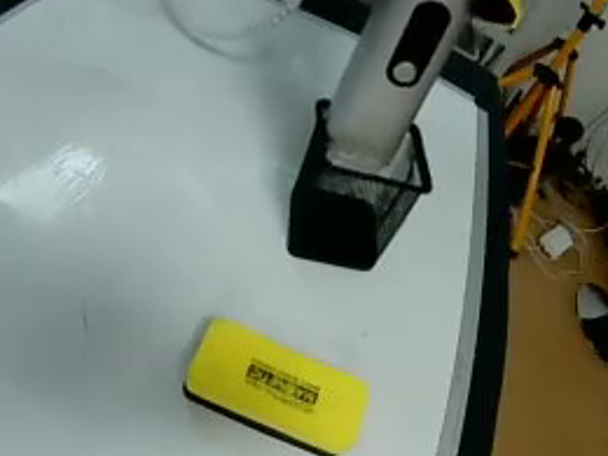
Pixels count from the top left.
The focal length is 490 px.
(1) How much distance separates the camera from the eraser at 279,389?
Solution: 28.1cm.
(2) How much distance separates the camera from the point at 574,246?
Solution: 200.6cm.
(3) how much deeper in the frame is the point at 588,188 than the point at 405,73
Solution: 203.3cm.
(4) Camera distance of the point at 501,410?
Solution: 134.8cm.
(5) is the point at 15,80 nearer to camera compared to the point at 316,50
Solution: Yes.
(6) Let me know the depth of the point at 61,328.
Solution: 27.9cm.
(7) If I drew a straight line from the point at 316,50 to the eraser at 279,389, how long would it be?
Solution: 45.0cm.
